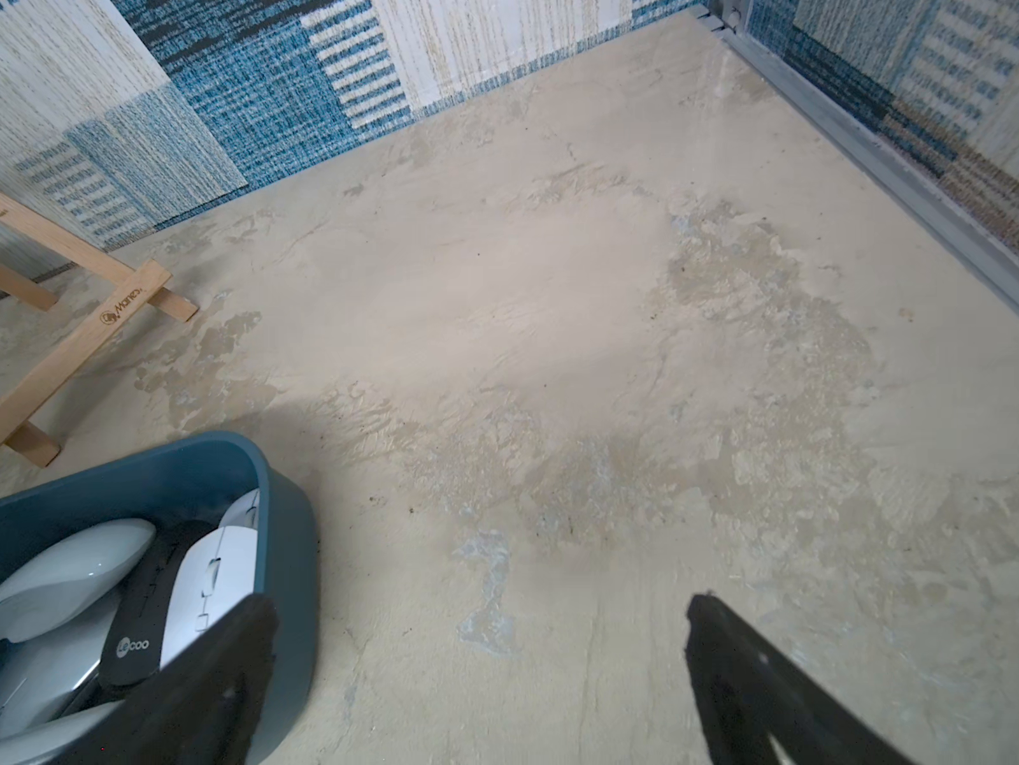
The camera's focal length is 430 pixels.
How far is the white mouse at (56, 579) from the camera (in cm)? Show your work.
Actual span ≈ 4.4 cm
Edge pixels: (38, 554), (80, 611)
Apparent span = √((80 - 38)² + (611 - 554)²) = 71 px
Distance = focal length × actual span / apparent span = 430 × 4.4 / 71 = 26.6 cm
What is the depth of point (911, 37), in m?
0.31
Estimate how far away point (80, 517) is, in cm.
28.9
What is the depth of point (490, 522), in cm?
25.0
